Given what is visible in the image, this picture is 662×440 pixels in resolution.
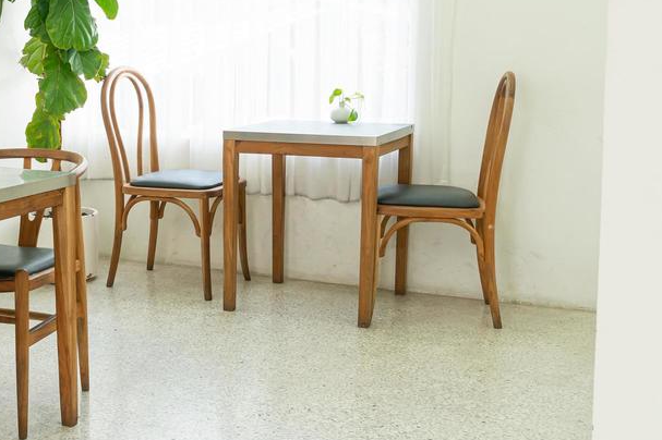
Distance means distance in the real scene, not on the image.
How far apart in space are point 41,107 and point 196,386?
167 centimetres

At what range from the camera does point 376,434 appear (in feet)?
10.2

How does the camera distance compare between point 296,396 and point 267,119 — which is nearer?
point 296,396

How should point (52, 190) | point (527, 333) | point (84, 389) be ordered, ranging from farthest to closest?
point (527, 333), point (84, 389), point (52, 190)

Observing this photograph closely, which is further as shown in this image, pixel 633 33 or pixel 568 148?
pixel 568 148

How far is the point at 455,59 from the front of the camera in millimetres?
4655

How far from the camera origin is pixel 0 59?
470cm

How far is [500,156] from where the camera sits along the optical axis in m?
4.23

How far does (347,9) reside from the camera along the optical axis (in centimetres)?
473

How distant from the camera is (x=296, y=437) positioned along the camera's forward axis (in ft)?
10.0

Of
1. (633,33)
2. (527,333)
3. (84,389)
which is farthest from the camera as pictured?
(527,333)

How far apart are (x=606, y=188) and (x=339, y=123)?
331 cm

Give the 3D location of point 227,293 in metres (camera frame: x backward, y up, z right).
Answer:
(-4.40, -0.32, -0.45)

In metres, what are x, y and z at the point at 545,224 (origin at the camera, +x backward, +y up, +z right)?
(-4.66, -0.01, 0.92)

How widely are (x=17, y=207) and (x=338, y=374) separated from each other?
4.58 ft

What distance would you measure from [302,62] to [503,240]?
1.22 meters

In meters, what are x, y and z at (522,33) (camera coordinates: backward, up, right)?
(-4.55, 0.82, 0.82)

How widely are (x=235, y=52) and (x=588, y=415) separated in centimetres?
247

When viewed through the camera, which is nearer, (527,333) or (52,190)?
(52,190)

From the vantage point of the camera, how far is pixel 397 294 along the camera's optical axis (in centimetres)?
481

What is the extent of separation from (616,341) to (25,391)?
6.57ft

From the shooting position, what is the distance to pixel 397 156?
4856 mm

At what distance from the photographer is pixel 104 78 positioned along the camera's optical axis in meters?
4.65
